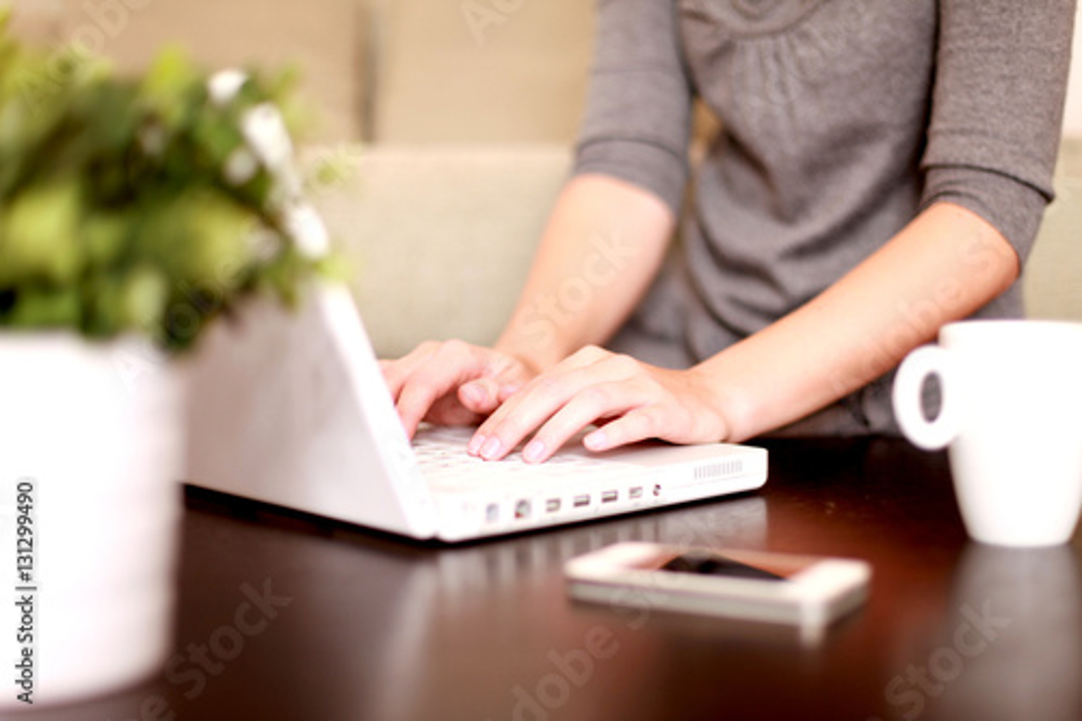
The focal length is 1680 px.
[INFO] depth order the white laptop located at [364, 460] vs the spot at [754, 377] - farther: the spot at [754, 377]
[INFO] depth order the spot at [27, 362] vs the white mobile phone located at [721, 583] - farther: the white mobile phone located at [721, 583]
[INFO] depth order the spot at [946, 304] vs the spot at [451, 527] - farther: the spot at [946, 304]
[INFO] the spot at [27, 362] distance from the white laptop located at [364, 460]: 20.9 cm
